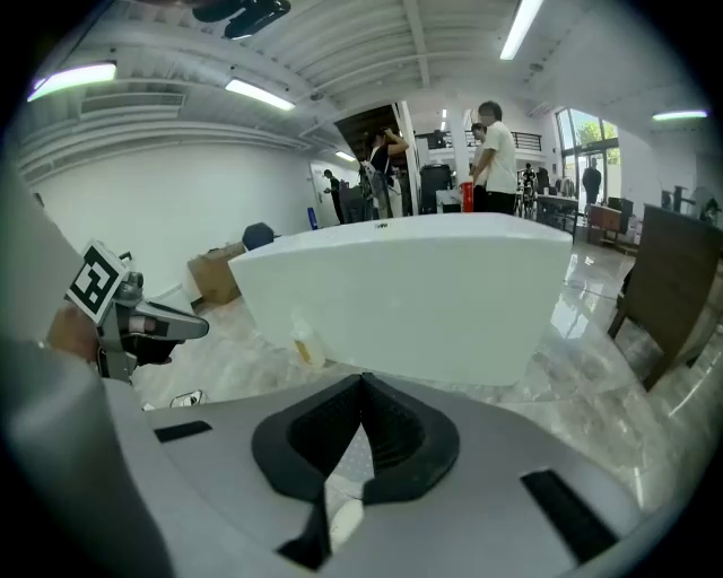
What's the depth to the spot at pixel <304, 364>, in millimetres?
811mm

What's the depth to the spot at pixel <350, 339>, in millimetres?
667mm

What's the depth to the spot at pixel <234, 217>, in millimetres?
2285mm

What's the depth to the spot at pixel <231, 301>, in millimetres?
1771mm

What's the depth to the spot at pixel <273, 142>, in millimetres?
2509mm

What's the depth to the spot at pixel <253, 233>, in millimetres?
1945mm

